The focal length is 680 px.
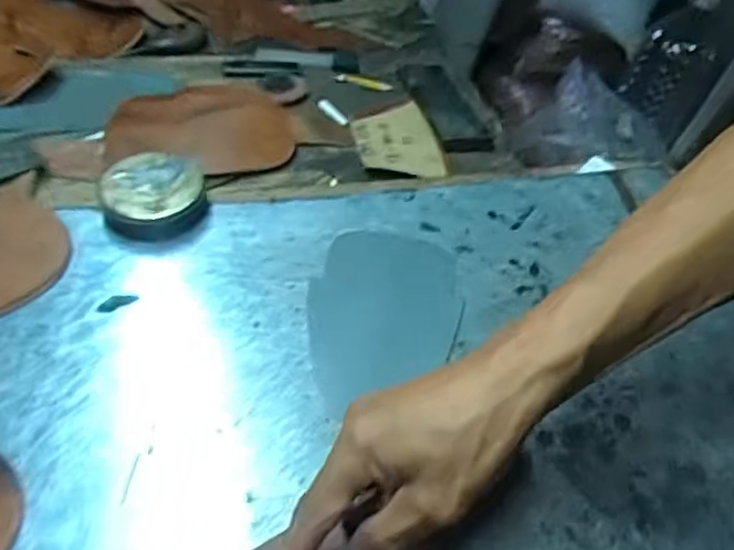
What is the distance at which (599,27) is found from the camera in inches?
75.18

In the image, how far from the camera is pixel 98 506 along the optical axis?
1.181ft

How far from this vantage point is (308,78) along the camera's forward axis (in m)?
0.713

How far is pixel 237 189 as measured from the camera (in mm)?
569

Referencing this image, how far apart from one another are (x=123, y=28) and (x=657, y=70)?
137.9 cm

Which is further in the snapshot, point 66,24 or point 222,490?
point 66,24

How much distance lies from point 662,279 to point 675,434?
0.476ft

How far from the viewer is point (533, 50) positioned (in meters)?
1.951

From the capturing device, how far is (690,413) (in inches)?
16.66

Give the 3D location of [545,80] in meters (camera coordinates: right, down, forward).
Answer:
(0.518, -0.567, 1.967)

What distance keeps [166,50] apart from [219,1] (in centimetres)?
11.1

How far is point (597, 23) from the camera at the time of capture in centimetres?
190.7

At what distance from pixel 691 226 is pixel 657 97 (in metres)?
1.548

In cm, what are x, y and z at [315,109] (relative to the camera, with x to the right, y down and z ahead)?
(-5.1, -16.3, 66.8)

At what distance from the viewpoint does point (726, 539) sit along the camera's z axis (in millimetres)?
371

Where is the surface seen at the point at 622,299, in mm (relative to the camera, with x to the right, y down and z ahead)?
(119, 12, 314)

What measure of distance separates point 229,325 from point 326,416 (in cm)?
9.6

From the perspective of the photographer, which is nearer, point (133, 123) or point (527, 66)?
point (133, 123)

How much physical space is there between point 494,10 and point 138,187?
6.032ft

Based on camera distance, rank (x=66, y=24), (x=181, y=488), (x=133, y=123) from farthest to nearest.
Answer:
(x=66, y=24)
(x=133, y=123)
(x=181, y=488)

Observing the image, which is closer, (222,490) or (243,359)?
(222,490)

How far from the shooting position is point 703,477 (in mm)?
397

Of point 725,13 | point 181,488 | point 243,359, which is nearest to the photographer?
point 181,488
